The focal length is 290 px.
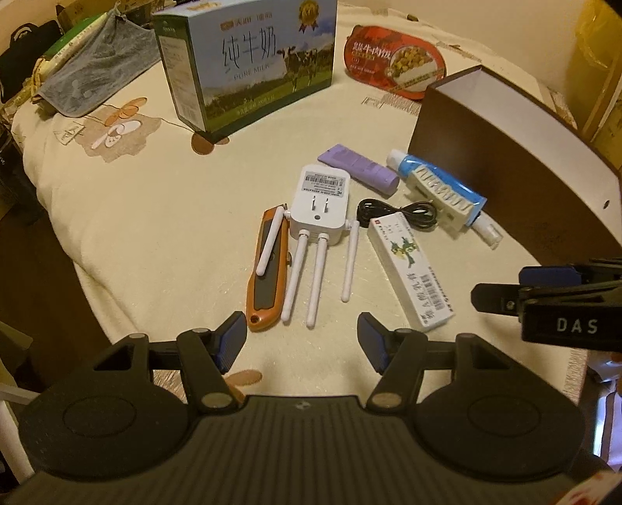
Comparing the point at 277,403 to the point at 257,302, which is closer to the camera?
the point at 277,403

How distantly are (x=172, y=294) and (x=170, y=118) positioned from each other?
1.116 feet

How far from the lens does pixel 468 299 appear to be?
27.5cm

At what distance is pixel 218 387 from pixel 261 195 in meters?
0.30

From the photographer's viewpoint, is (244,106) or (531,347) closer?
(531,347)

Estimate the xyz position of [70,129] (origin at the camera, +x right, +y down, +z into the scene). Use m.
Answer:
(-0.532, -0.272, 0.466)

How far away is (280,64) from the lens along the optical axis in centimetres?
38.0

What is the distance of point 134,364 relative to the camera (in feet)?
0.22

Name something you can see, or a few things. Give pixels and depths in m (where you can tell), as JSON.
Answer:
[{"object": "grey cloth", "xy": [89, 78], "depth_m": 0.526}, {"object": "orange utility knife", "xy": [267, 272], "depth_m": 0.272}, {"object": "coiled black cable", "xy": [421, 219]}, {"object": "purple tube", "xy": [358, 169], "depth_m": 0.347}, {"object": "blue milk carton box", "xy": [249, 66], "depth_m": 0.345}, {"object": "red food tray", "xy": [393, 62], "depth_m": 0.458}]

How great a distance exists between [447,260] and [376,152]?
185 mm

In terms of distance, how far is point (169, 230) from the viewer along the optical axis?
1.043 ft

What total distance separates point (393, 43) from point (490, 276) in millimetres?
451

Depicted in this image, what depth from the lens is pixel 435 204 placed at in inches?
11.99

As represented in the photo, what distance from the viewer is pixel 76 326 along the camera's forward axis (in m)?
0.72

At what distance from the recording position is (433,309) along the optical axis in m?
0.24

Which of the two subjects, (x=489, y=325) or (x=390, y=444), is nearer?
(x=390, y=444)

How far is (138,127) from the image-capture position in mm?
437

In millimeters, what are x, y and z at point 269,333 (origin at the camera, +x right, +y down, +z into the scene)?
(-30, 79, 259)
